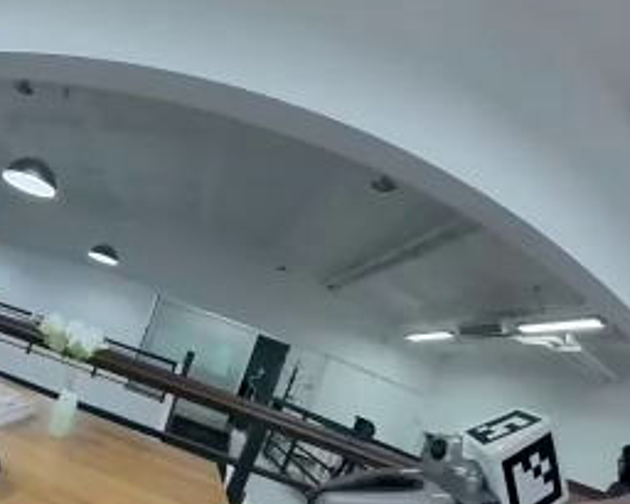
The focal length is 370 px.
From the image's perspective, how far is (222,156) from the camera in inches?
177.47

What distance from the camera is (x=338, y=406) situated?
21.745 ft

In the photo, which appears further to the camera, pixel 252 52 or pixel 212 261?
pixel 212 261

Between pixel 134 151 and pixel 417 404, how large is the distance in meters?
6.476

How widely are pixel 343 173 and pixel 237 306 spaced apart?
3.082m

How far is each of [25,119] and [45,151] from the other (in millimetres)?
735

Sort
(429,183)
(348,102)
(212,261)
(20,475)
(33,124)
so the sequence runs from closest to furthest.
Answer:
(20,475)
(348,102)
(429,183)
(33,124)
(212,261)

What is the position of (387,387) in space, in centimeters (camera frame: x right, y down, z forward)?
(145.1, 237.9, 706.4)

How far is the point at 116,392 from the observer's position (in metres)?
5.418

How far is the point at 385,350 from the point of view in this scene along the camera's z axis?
23.728 ft

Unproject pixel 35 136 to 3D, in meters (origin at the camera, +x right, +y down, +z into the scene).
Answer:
(-3.467, -1.868, 4.219)

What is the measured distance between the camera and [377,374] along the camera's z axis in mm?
7036

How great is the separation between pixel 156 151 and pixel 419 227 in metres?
3.329

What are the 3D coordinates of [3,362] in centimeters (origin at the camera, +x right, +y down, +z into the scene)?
(-532.7, 168.2, 474.8)

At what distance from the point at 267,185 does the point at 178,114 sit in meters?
1.468

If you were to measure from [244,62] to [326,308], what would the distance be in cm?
578.9

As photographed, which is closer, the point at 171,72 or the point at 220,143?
the point at 171,72

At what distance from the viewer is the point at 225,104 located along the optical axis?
168.9cm

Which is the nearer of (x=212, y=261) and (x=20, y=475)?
(x=20, y=475)

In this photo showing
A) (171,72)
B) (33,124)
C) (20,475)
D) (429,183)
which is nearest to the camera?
(20,475)

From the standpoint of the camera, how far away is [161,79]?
1.568 metres

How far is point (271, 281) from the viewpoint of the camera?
6855 millimetres

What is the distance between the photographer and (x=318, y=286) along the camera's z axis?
23.220 feet
